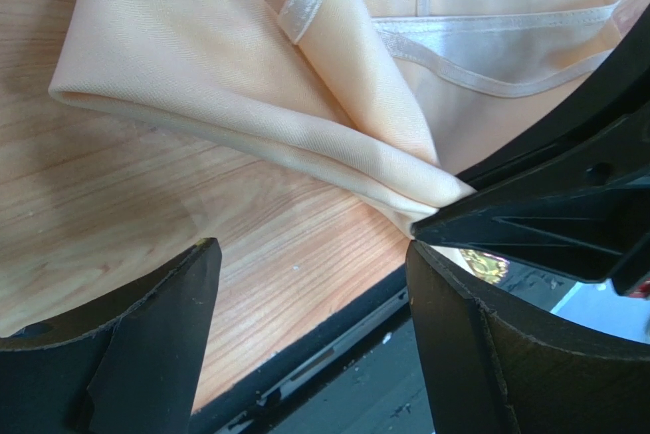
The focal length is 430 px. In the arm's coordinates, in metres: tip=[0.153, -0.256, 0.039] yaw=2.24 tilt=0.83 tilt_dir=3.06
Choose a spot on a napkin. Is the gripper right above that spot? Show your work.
Napkin: at (213, 54)
Spot straight below the gripper: (265, 225)
Gap right in the picture ~ -0.019 m
Gap up in the picture ~ 0.065 m
Picture right, in the arm's axes = (cos(yaw), sin(yaw)) = (cos(2.24), sin(2.24)) = (-0.620, 0.784)
Picture up, in the arm's axes = (-sin(yaw), cos(yaw)) = (-0.784, -0.620)
Move = gap right * picture right + gap up * picture up = -0.019 * (-0.620, 0.784) + 0.065 * (-0.784, -0.620) = (-0.039, -0.055) m
New position = tip + move = (0.153, -0.256) + (-0.039, -0.055) = (0.114, -0.311) m
Distance to move = sqrt((-0.039)**2 + (-0.055)**2) = 0.067 m
Lined up (within 0.02 m)? 0.067 >= 0.02, so no
